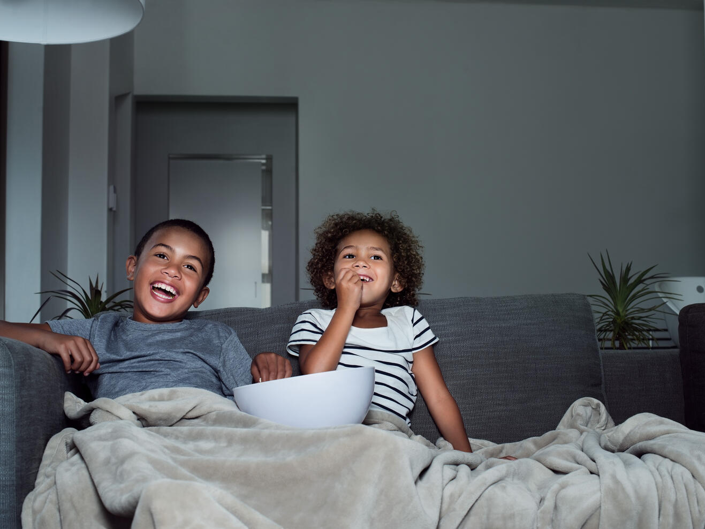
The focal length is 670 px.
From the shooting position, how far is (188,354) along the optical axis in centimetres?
140

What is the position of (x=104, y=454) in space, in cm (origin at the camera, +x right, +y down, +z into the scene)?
(-33, 25, 88)

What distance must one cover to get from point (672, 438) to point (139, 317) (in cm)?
108

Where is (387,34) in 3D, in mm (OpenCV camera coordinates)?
(217, -1414, 4137)

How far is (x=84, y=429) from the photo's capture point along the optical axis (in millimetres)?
1050

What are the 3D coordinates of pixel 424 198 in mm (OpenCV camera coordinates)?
(434, -400, 4079)

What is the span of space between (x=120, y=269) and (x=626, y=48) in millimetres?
3366

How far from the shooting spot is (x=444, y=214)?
408 centimetres

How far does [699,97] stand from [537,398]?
3469mm

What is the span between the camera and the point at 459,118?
13.6 feet

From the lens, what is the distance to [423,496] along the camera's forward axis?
35.3 inches

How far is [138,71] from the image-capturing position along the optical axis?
3904 mm

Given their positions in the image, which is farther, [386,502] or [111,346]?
[111,346]

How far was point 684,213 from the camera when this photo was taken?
419cm

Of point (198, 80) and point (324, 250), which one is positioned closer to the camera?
point (324, 250)

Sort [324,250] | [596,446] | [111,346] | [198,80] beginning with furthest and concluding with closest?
[198,80] → [324,250] → [111,346] → [596,446]

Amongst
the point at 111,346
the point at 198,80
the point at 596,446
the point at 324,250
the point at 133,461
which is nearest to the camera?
the point at 133,461

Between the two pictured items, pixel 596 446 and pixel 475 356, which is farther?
pixel 475 356

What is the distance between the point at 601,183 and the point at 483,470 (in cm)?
349

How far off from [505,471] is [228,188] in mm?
3392

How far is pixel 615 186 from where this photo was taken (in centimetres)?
417

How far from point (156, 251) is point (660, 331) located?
2.72 m

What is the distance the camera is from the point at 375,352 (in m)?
1.49
